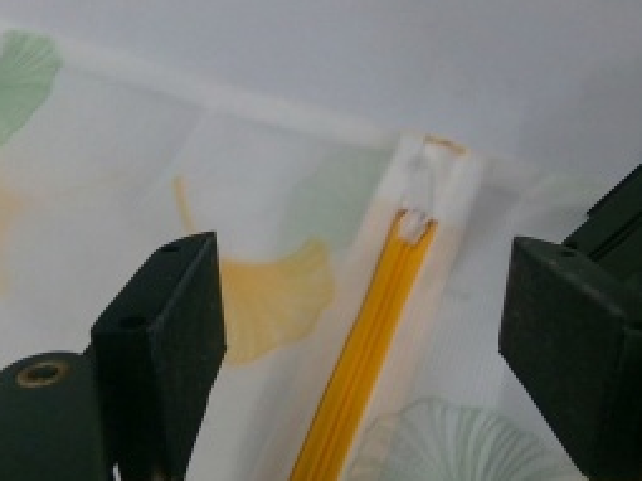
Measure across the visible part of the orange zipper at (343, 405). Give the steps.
Real size ≈ 1.1 cm
Endpoints: (321, 397), (364, 414)
Size in the image = √((364 - 321)² + (414 - 397)²) = 46 px
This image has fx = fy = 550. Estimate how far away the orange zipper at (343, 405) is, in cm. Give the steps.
Depth = focal length · real size / size in the image = 550 · 1.1 / 46 = 13.2 cm
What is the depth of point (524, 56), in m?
0.19
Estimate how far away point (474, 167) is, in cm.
16.7
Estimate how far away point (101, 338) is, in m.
0.07
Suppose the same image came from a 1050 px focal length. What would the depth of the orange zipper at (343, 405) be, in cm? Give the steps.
Depth = focal length · real size / size in the image = 1050 · 1.1 / 46 = 25.1 cm
